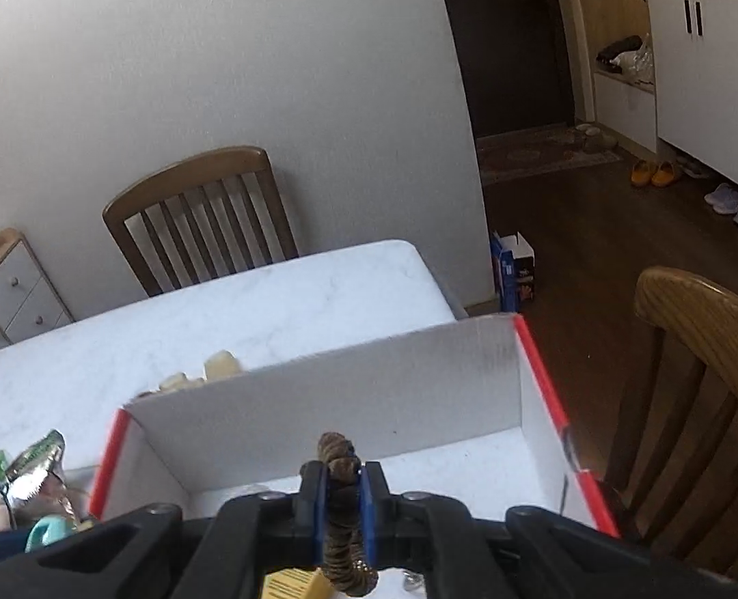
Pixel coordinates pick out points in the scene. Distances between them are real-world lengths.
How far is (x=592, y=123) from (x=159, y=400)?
303.6 centimetres

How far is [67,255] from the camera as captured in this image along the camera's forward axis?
1.290 metres

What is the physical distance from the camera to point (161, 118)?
1142 mm

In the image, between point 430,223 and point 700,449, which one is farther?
point 430,223

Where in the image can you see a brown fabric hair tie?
[339, 531]

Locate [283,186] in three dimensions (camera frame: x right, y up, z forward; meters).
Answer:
(-0.219, 0.299, 1.298)

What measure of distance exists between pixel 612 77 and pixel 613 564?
2.880 metres

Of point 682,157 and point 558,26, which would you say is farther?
point 558,26

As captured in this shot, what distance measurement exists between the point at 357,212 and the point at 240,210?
1.019 ft

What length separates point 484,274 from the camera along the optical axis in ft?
5.042

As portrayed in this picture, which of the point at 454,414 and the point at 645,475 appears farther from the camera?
the point at 645,475

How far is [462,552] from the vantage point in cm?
7.2

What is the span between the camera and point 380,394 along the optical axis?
333 mm

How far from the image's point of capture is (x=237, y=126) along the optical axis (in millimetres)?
1192

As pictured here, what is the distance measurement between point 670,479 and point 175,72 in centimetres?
150.5

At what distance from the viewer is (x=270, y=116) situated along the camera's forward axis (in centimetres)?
119.2

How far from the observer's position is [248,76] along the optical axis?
112.7 centimetres

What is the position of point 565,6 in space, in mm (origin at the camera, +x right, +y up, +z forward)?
(1125, 1702, 2408)
